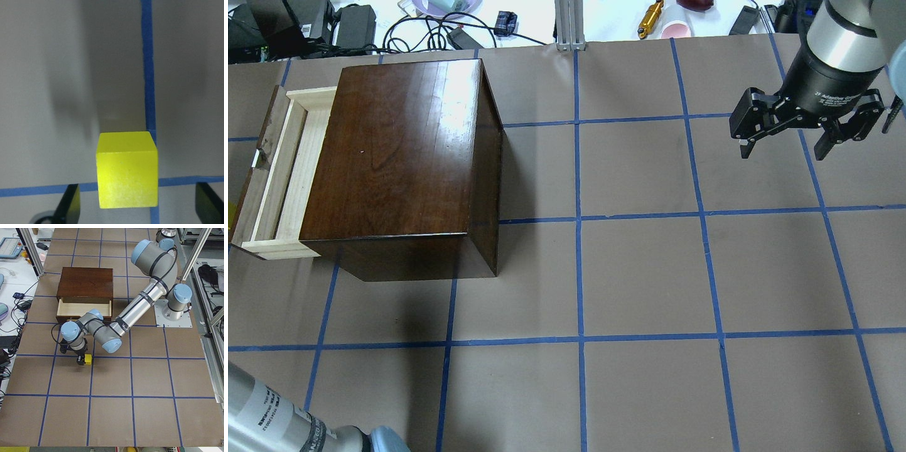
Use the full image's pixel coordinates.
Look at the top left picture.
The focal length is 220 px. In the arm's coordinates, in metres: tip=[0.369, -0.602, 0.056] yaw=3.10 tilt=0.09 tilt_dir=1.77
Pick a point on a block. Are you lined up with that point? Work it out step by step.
Block: pixel (128, 174)
Where the gripper would land: (134, 179)
Gap right in the image ≈ -0.005 m
Gap up in the image ≈ 0.005 m
Image right, in the arm's axes = (cos(yaw), sin(yaw)) = (cos(3.10), sin(3.10)) = (-0.999, 0.042)
Image up, in the arm's axes = (-sin(yaw), cos(yaw)) = (-0.042, -0.999)
Move = gap right * image right + gap up * image up = -0.005 * (-0.999, 0.042) + 0.005 * (-0.042, -0.999) = (0.005, -0.005) m
New position = tip + move = (0.369, -0.602) + (0.005, -0.005) = (0.374, -0.607) m
Distance to move = sqrt(0.005^2 + (-0.005)^2) = 0.007 m
Lined up (within 0.02 m)? 0.007 < 0.02, so yes
